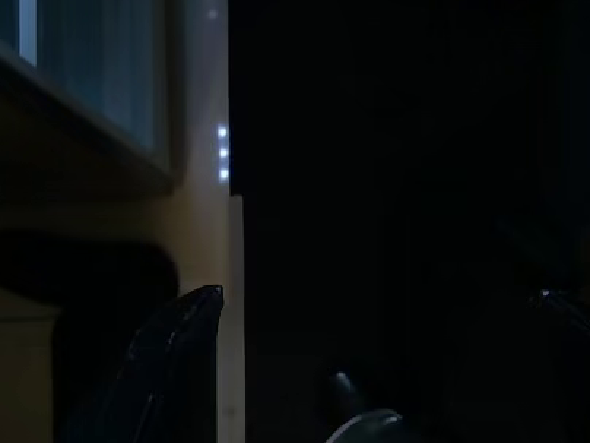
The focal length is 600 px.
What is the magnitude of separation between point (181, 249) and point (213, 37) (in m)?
0.22

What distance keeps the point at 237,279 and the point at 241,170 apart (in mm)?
110

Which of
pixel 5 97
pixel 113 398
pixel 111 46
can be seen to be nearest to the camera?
pixel 113 398

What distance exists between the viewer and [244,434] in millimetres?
587

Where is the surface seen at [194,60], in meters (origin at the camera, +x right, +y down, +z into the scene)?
(-0.101, -0.163, 0.608)

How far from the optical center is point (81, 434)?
2.68 inches

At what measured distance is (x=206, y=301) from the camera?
3.82 inches

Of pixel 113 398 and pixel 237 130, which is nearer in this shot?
pixel 113 398

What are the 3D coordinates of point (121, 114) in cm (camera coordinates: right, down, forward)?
(-15.4, -9.5, 53.9)

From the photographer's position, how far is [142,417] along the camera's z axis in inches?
2.71

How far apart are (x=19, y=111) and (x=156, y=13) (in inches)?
11.31

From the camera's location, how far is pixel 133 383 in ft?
0.24

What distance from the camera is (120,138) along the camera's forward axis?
1.488 feet

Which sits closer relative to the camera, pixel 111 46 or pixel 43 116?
pixel 43 116

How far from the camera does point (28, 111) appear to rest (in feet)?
1.10

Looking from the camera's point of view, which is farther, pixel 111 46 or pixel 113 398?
pixel 111 46

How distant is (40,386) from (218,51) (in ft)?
1.25

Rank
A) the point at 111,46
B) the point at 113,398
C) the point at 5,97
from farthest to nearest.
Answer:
the point at 111,46, the point at 5,97, the point at 113,398

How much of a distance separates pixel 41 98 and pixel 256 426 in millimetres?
380

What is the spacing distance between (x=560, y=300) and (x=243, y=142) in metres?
0.52

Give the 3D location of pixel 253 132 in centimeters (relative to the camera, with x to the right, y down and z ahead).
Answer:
(-4.1, -9.0, 60.2)

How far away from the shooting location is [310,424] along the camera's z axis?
0.58 m

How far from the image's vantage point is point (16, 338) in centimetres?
60.2
